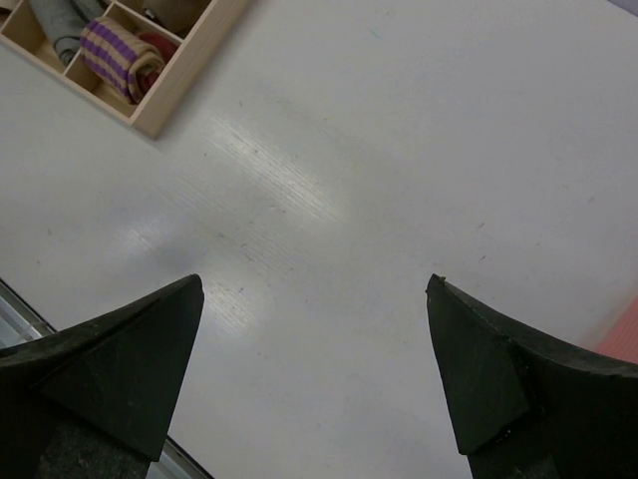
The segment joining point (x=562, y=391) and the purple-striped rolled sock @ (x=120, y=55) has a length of 52 centimetres.
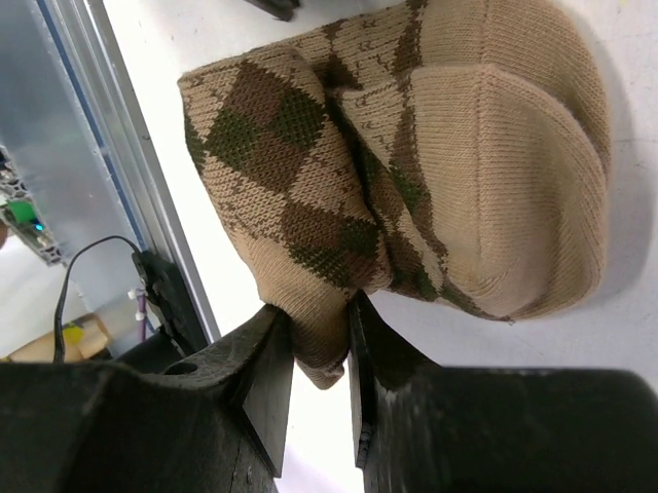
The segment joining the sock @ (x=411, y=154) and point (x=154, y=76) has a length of 17 centimetres.
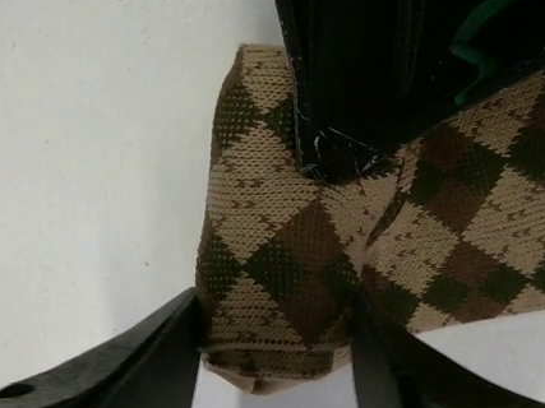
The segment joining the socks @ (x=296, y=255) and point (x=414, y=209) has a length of 4 centimetres.
